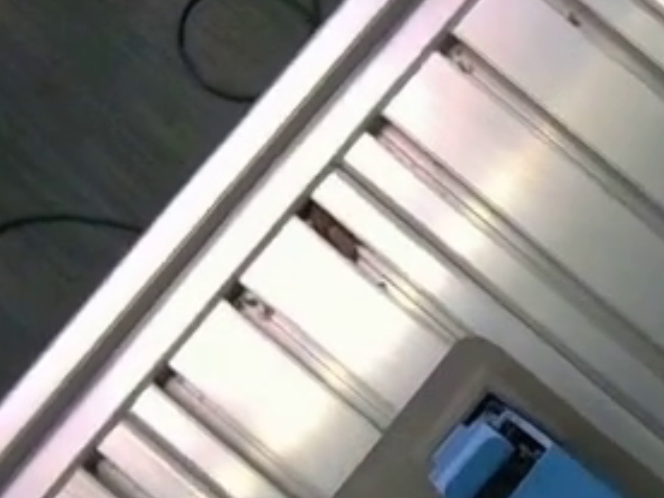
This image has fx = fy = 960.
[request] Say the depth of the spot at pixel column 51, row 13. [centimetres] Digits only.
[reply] 129.5
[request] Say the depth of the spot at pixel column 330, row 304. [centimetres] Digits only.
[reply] 35.3
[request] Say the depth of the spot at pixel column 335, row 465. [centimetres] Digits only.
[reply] 34.4
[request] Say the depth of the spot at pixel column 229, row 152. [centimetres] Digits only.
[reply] 36.6
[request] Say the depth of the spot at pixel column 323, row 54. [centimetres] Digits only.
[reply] 36.6
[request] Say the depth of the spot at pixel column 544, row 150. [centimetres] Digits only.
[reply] 34.9
